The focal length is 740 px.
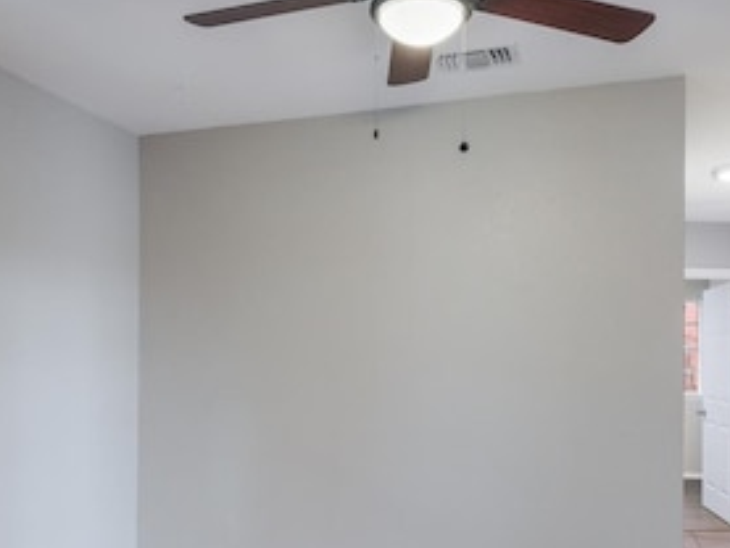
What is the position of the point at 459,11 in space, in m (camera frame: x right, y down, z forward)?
(0.23, -0.63, 1.93)

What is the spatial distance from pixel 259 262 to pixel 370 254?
1.78 feet

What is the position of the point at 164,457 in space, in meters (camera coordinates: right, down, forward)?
(-0.99, 0.91, 3.51)

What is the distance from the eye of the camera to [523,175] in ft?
10.4

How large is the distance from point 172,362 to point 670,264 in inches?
89.4

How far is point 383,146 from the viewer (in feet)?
11.0

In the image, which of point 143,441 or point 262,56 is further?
point 143,441

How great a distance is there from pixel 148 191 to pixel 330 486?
1706 mm

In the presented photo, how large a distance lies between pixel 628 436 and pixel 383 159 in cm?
156

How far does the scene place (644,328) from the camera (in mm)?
2939

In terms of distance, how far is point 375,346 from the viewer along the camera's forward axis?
327 centimetres

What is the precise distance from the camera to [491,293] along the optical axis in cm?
314

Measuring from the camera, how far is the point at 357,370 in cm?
328

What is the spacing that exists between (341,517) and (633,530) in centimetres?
124

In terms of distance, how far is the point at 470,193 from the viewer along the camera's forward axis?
3.21 meters

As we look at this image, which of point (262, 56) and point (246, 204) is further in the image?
point (246, 204)

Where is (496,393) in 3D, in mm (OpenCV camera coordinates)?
(552, 515, 3076)

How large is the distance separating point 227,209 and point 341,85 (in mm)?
845

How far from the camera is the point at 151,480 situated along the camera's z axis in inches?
138

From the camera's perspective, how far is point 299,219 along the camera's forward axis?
11.3 feet
